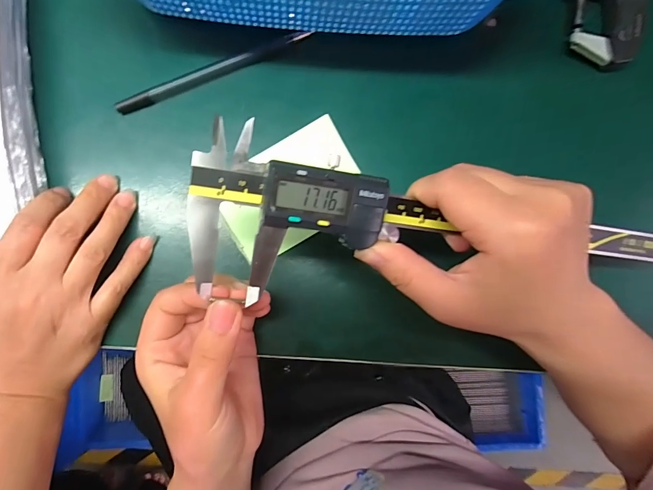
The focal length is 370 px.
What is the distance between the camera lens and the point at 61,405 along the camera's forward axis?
220 millimetres

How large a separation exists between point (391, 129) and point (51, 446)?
12.91 inches

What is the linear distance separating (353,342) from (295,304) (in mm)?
48

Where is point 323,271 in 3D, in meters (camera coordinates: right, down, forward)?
(-0.003, 0.019, 0.254)

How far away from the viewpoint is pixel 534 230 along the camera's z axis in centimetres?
16.3

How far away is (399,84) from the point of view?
0.955ft

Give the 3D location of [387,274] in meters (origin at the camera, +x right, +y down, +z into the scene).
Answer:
(0.030, 0.015, 0.191)

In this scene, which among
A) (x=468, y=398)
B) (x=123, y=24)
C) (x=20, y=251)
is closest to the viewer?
(x=20, y=251)

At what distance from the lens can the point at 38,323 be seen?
199 mm

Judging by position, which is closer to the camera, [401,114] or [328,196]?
[328,196]

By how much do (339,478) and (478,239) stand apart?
0.225m

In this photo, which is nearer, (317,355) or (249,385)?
(249,385)

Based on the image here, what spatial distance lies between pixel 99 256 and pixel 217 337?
0.334ft

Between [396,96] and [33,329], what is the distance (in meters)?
0.297

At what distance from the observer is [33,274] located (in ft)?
0.651

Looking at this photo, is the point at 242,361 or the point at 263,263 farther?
the point at 242,361

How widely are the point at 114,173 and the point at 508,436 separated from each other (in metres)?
1.039

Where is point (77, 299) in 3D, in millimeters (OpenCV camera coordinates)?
(-152, 34, 209)

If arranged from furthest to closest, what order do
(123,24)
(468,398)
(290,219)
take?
1. (468,398)
2. (123,24)
3. (290,219)

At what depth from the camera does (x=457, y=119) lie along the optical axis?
0.329 meters

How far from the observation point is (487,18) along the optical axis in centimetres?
27.0

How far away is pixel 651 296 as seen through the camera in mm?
864

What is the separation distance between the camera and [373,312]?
260 mm
